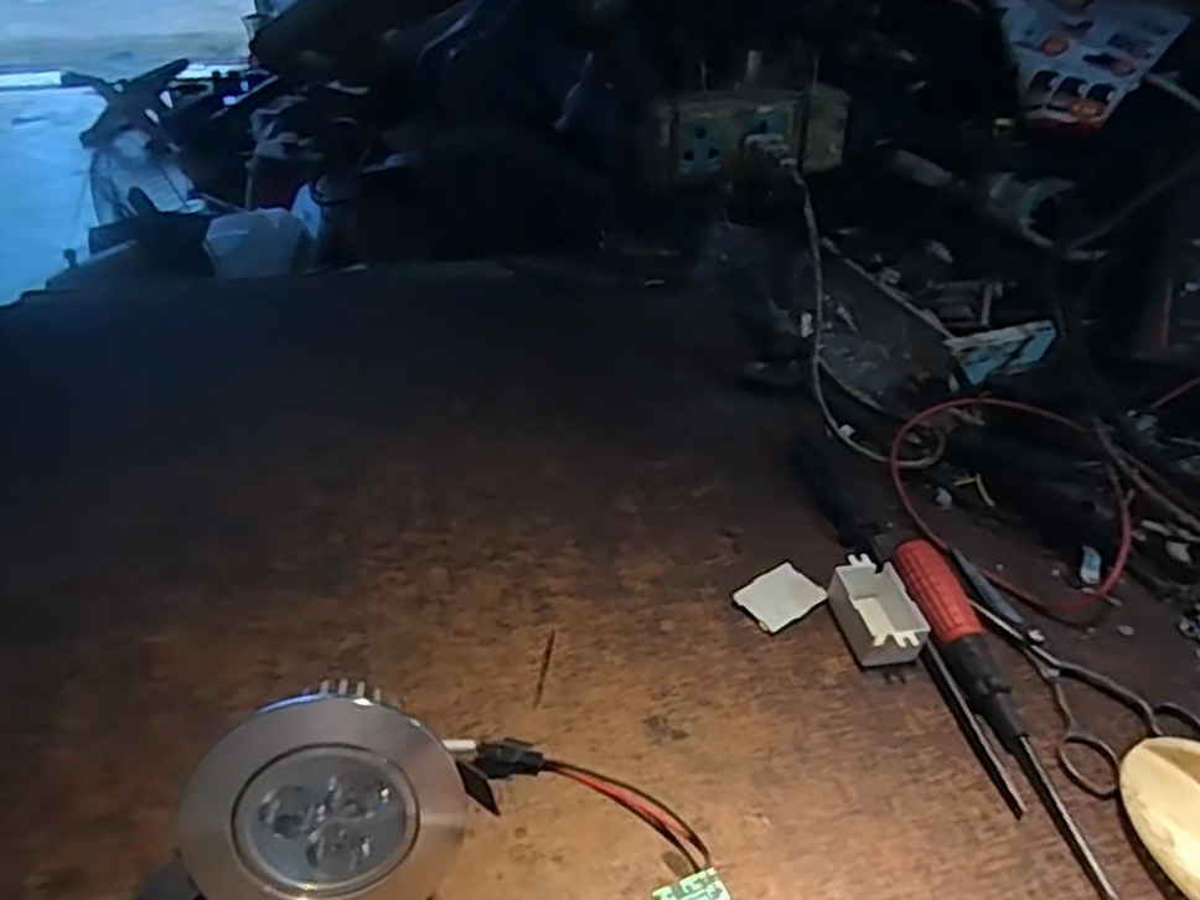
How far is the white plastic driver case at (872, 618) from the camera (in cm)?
40.0
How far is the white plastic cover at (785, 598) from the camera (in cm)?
41.5
